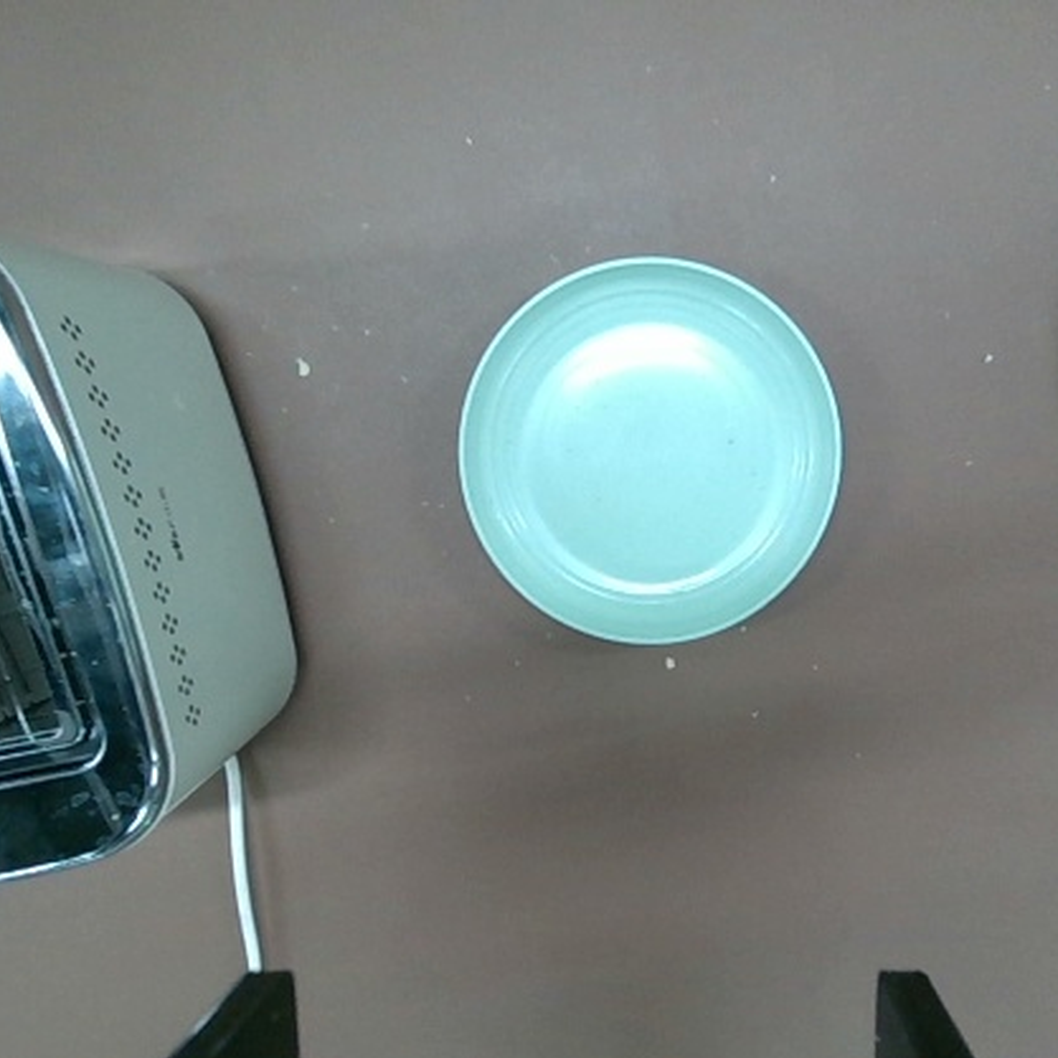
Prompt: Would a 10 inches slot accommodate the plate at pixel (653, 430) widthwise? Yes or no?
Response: yes

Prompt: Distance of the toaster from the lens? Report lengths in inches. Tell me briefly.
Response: Maybe 13.7 inches.

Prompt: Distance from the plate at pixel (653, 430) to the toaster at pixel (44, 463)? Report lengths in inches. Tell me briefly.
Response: 11.2 inches or so.

